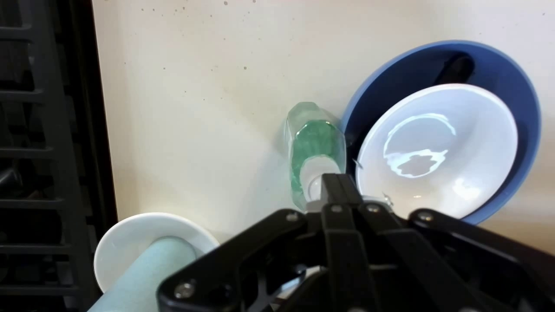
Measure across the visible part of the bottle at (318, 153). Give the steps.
Real size ~ 4.2 cm
Endpoints: (289, 158), (345, 150)
Apparent size = sqrt((345 - 289)**2 + (158 - 150)**2) = 57 px
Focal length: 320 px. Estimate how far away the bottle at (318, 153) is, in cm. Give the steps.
Depth = focal length * real size / apparent size = 320 * 4.2 / 57 = 23.6 cm
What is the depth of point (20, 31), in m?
0.259
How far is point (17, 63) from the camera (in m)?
0.298
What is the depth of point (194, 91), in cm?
31.2
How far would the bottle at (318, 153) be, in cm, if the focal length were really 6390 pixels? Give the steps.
Depth = focal length * real size / apparent size = 6390 * 4.2 / 57 = 470.8 cm
